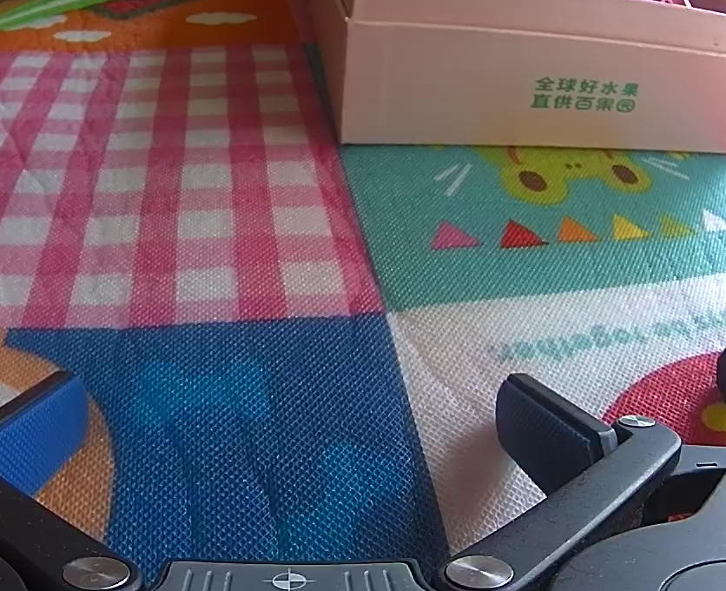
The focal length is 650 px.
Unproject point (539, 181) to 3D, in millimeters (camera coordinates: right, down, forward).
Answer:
(68, -42, 241)

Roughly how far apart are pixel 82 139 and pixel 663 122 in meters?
0.245

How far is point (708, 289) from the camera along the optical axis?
201mm

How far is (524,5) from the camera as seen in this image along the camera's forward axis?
0.698 feet

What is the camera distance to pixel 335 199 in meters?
0.221

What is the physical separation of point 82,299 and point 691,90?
0.251 metres

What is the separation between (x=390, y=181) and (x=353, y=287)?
58mm

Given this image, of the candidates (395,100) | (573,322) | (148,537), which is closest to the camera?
(148,537)

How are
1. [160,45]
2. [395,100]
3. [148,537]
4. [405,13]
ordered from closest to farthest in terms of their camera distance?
[148,537] < [405,13] < [395,100] < [160,45]

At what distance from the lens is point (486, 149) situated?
254 mm

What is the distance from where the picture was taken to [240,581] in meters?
0.062

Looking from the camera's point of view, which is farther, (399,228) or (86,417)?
(399,228)

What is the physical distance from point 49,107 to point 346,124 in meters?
0.133

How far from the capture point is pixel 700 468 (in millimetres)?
89

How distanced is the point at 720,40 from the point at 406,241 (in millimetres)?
167

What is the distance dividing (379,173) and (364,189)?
0.041ft

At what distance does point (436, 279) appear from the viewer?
196 millimetres

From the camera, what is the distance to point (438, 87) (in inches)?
9.12

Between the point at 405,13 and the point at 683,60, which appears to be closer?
the point at 405,13

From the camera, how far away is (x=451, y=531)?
5.36 inches

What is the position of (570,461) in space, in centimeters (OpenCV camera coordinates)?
(3.6, 2.9, 10.7)

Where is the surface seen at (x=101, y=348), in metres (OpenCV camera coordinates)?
(-0.070, 0.015, 0.164)

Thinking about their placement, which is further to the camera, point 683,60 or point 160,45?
point 160,45
